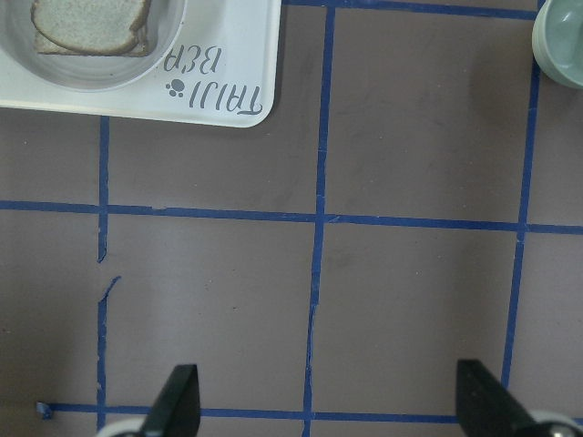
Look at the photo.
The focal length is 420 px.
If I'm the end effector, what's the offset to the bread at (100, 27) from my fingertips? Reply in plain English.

The fingertips need to go 20.4 cm to the left, 21.7 cm up and 28.3 cm forward.

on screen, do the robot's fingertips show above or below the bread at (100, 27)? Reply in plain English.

The robot's fingertips appear below the bread at (100, 27) in the picture.

